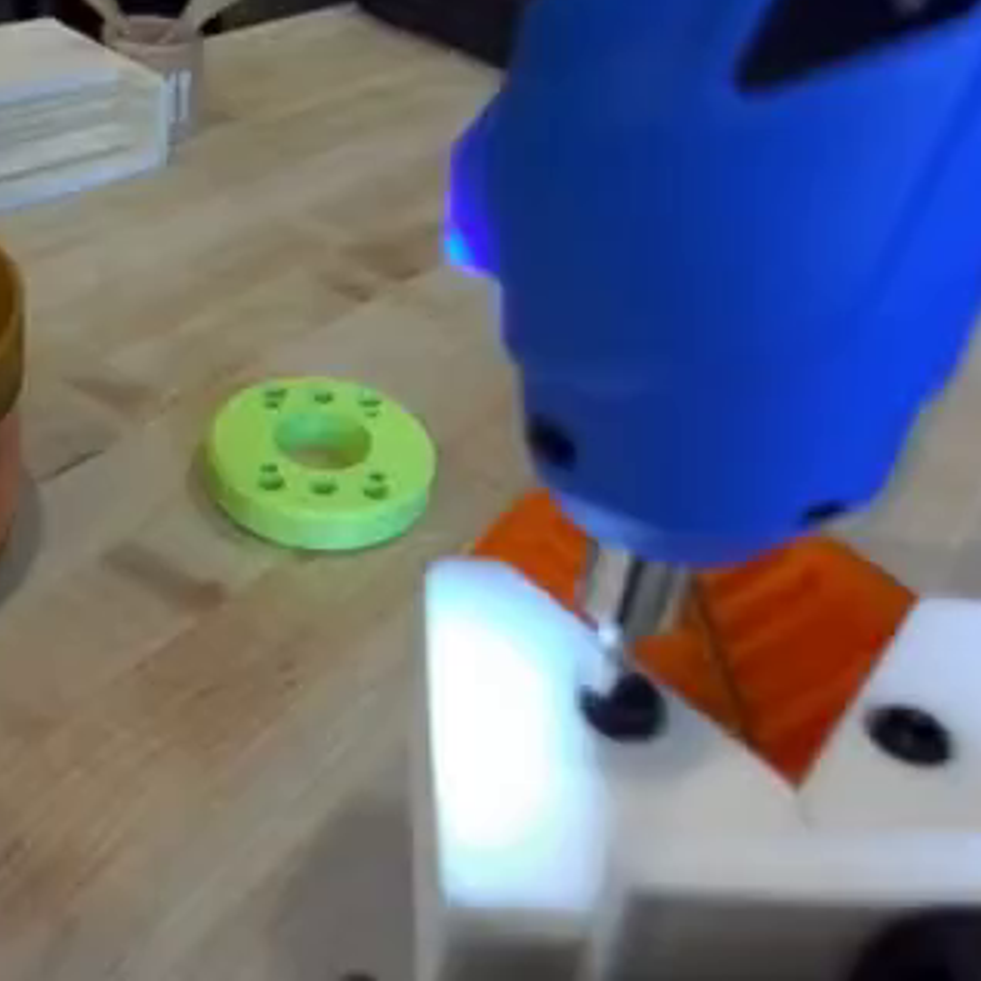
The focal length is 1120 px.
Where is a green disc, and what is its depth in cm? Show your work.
Pixel: (319, 451)
Edges: (208, 464), (433, 464)
Size in the image = 433 - 208 = 225 px
Actual size ≈ 8.6 cm
Depth = focal length * actual size / size in the image = 1120 * 8.6 / 225 = 42.8 cm
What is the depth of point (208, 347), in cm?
51.4
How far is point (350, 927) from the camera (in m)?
0.302
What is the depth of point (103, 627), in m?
0.373
